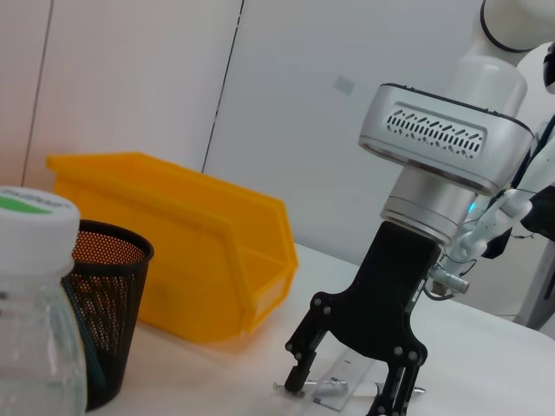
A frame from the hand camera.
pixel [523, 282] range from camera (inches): 91.6
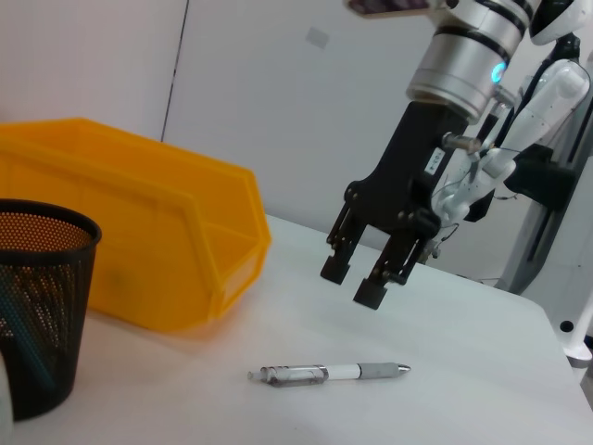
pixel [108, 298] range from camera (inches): 17.0
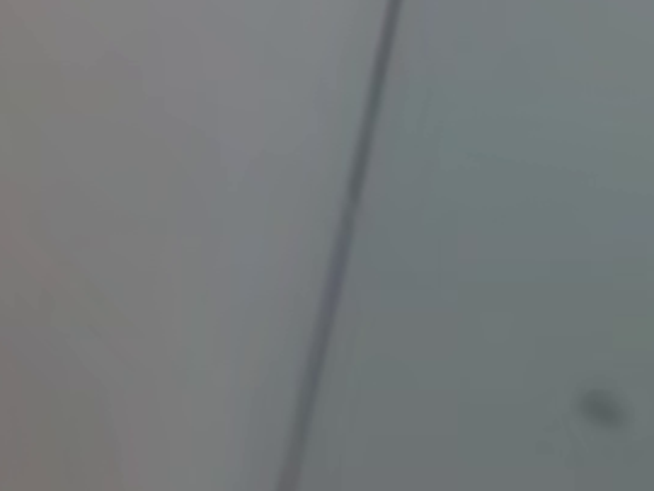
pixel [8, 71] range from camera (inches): 24.5
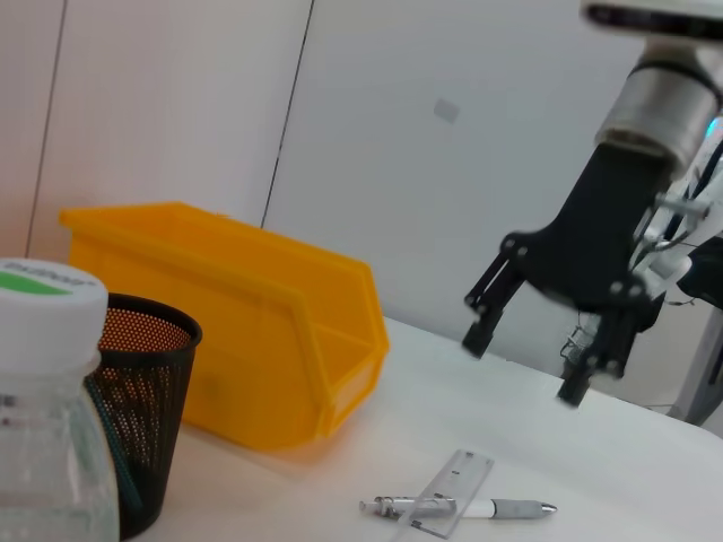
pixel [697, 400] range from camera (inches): 73.4
